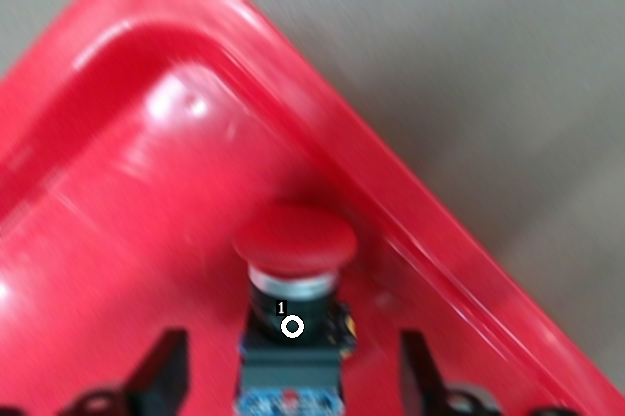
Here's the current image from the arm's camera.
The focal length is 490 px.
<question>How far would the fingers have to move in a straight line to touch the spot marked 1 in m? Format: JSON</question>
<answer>{"estimate_m": 0.019}</answer>
